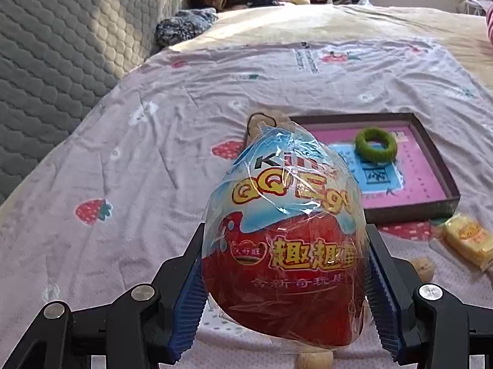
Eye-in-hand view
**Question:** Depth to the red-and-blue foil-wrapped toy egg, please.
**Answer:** around 8.1 cm

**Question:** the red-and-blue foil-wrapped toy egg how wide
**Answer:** around 5.0 cm

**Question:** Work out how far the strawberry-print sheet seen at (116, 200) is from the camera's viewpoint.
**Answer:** around 43.8 cm

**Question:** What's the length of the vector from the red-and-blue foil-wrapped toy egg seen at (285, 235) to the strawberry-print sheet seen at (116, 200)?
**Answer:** around 45.1 cm

